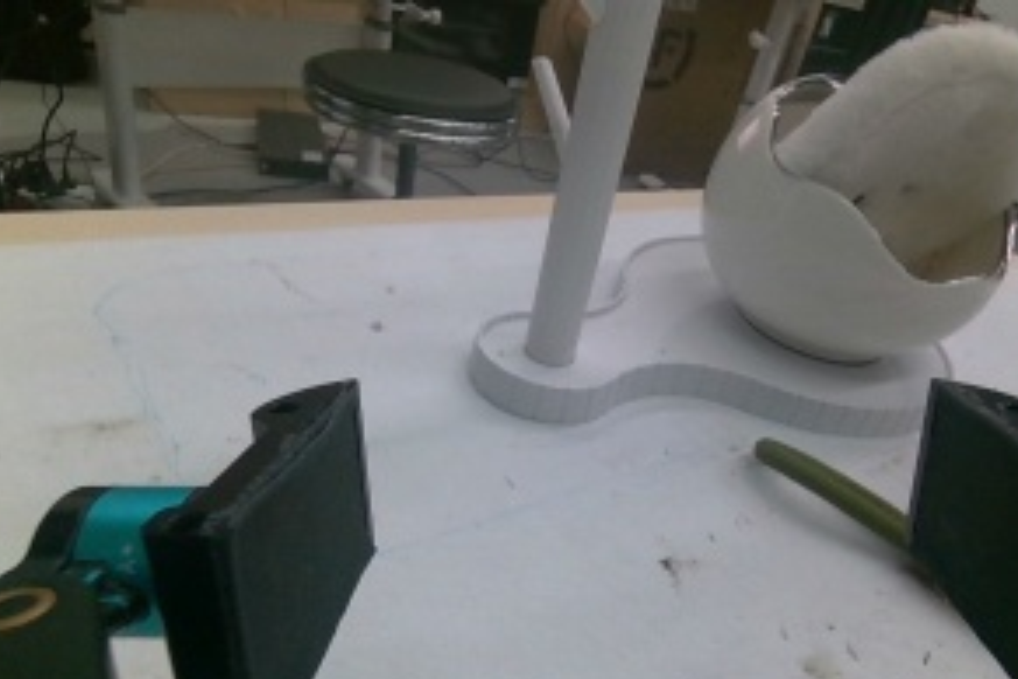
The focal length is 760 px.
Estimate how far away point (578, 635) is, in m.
0.20
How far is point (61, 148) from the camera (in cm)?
172.2
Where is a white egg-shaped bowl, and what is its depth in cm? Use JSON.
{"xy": [816, 285], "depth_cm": 30.4}
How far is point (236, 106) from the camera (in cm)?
220.2
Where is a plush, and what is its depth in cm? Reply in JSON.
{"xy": [925, 141], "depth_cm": 28.1}
